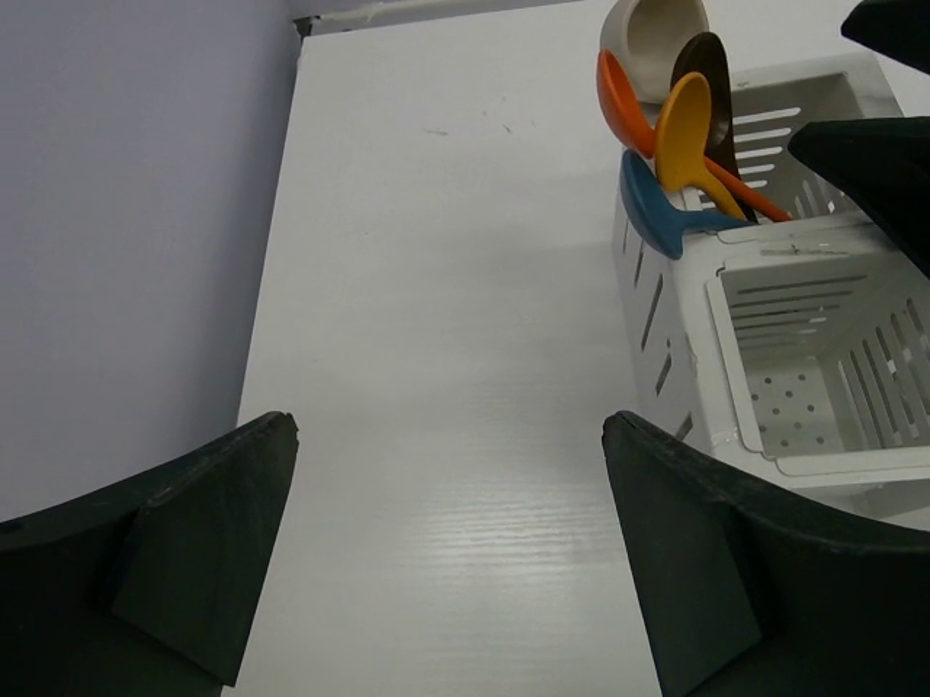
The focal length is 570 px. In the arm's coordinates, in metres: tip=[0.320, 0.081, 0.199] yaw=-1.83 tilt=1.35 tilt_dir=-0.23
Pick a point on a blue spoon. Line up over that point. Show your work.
Blue spoon: at (660, 224)
Going straight down, the gripper lands at: (513, 533)
Error right in the image ≈ 0.068 m
Error up in the image ≈ 0.072 m
Image right, in the arm's axes = (cos(yaw), sin(yaw)) = (cos(-1.83), sin(-1.83)) = (-0.256, -0.967)
Image up, in the arm's axes = (-sin(yaw), cos(yaw)) = (0.967, -0.256)
Move = error right * image right + error up * image up = 0.068 * (-0.256, -0.967) + 0.072 * (0.967, -0.256) = (0.052, -0.084) m
Target = tip + move = (0.320, 0.081) + (0.052, -0.084) = (0.372, -0.003) m
Length of the move = sqrt(0.052^2 + (-0.084)^2) = 0.099 m
Lined up before moving (within 0.02 m)? 0.099 >= 0.02, so no
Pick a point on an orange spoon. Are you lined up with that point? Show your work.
Orange spoon: at (625, 116)
Going straight down, the gripper lands at: (513, 533)
Error right in the image ≈ 0.061 m
Error up in the image ≈ 0.109 m
Image right, in the arm's axes = (cos(yaw), sin(yaw)) = (cos(-1.83), sin(-1.83)) = (-0.256, -0.967)
Image up, in the arm's axes = (-sin(yaw), cos(yaw)) = (0.967, -0.256)
Move = error right * image right + error up * image up = 0.061 * (-0.256, -0.967) + 0.109 * (0.967, -0.256) = (0.090, -0.087) m
Target = tip + move = (0.320, 0.081) + (0.090, -0.087) = (0.410, -0.006) m
Length of the move = sqrt(0.090^2 + (-0.087)^2) = 0.125 m
Lined up (within 0.02 m)? 0.125 >= 0.02, so no
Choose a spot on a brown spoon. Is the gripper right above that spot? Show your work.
Brown spoon: at (702, 57)
Going straight down, the gripper lands at: (513, 533)
Error right in the image ≈ 0.098 m
Error up in the image ≈ 0.155 m
Image right, in the arm's axes = (cos(yaw), sin(yaw)) = (cos(-1.83), sin(-1.83)) = (-0.256, -0.967)
Image up, in the arm's axes = (-sin(yaw), cos(yaw)) = (0.967, -0.256)
Move = error right * image right + error up * image up = 0.098 * (-0.256, -0.967) + 0.155 * (0.967, -0.256) = (0.125, -0.134) m
Target = tip + move = (0.320, 0.081) + (0.125, -0.134) = (0.445, -0.053) m
Length of the move = sqrt(0.125^2 + (-0.134)^2) = 0.183 m
Lined up (within 0.02 m)? 0.183 >= 0.02, so no
